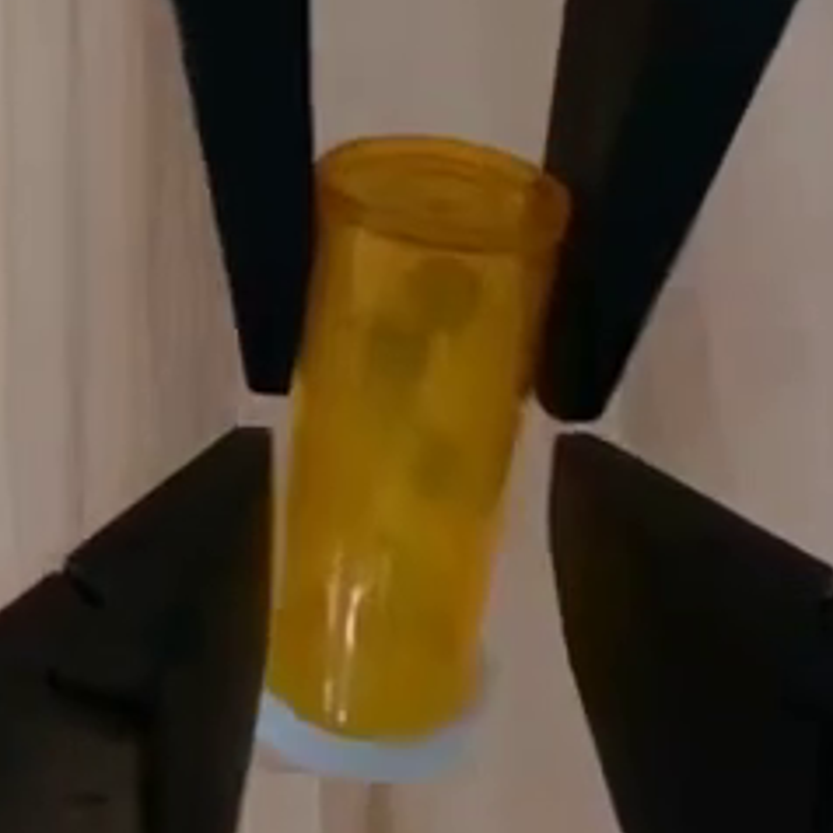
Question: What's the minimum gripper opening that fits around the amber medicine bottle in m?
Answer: My estimate is 0.021 metres.

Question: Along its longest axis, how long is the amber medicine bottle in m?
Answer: 0.060 metres, roughly.

